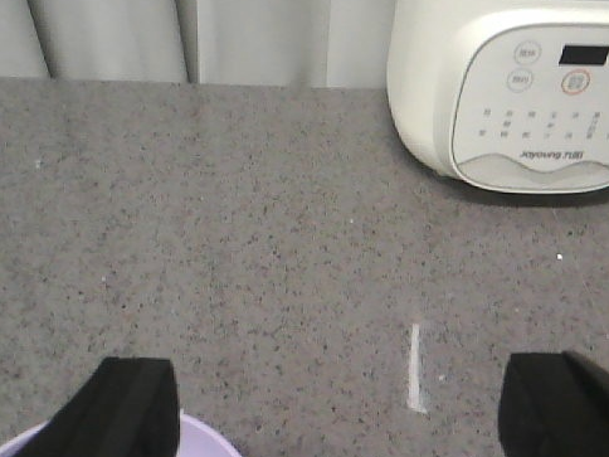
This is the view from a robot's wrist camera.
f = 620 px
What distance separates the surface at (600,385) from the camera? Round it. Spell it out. nine centimetres
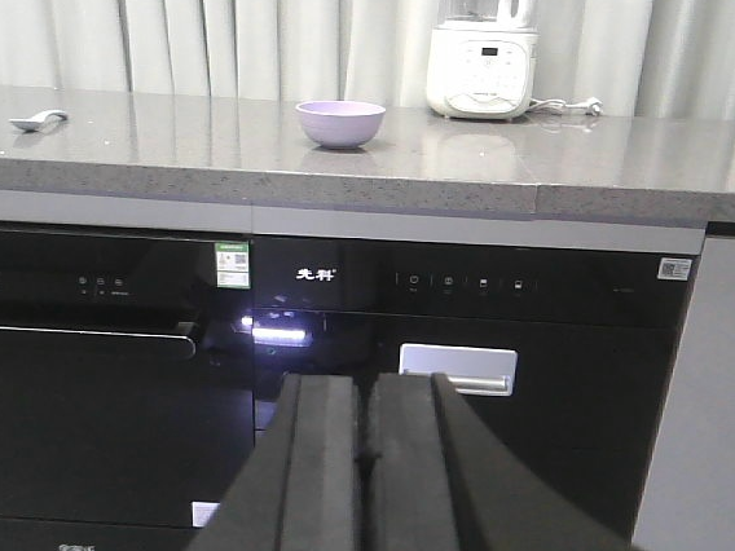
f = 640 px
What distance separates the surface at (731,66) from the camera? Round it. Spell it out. one hundred thirty-four centimetres
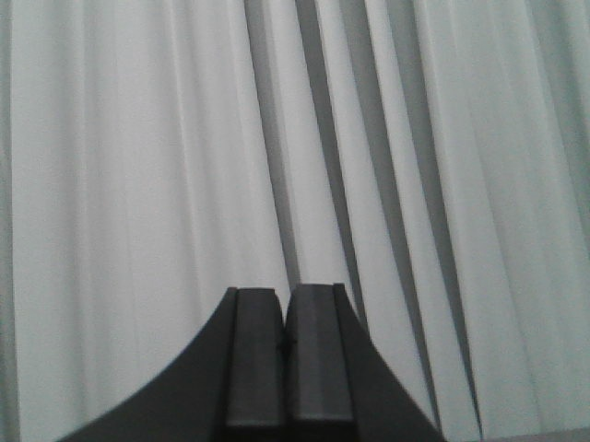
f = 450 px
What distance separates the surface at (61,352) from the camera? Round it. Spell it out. seventy-six centimetres
